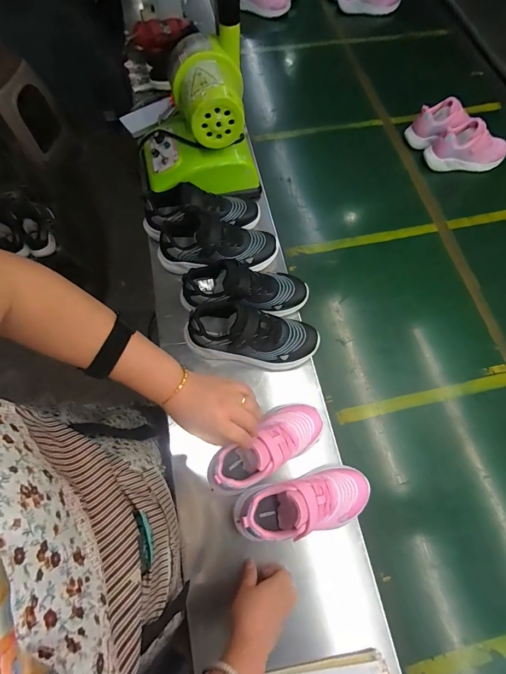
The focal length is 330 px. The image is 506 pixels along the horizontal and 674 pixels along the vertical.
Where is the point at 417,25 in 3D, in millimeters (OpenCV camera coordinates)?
(528, -999, 1065)

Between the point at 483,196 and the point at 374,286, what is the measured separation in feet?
2.164

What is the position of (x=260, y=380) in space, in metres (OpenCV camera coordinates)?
(0.012, 0.075, 0.568)

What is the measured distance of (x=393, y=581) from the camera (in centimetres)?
52.8

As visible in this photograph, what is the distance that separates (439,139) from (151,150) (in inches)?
25.52

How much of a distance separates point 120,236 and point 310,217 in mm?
1199

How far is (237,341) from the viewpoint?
1.688ft

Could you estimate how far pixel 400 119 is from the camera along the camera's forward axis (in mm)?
865

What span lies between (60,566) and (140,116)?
0.925 m

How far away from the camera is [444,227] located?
745 millimetres

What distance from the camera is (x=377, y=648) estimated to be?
1.443 ft

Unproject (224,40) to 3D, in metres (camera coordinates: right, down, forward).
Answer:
(-0.048, -0.496, 0.553)

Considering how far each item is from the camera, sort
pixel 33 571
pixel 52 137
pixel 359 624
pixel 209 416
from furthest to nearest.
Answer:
pixel 52 137 > pixel 359 624 > pixel 209 416 > pixel 33 571

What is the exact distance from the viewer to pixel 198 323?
0.531m

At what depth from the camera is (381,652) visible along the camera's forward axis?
0.437 m

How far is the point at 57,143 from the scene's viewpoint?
4.634ft

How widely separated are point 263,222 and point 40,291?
537mm

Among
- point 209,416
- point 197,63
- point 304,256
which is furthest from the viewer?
point 304,256

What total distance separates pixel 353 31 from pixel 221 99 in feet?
3.022

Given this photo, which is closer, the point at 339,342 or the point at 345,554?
the point at 345,554

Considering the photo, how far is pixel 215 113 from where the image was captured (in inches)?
22.06

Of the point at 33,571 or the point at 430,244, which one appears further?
the point at 430,244
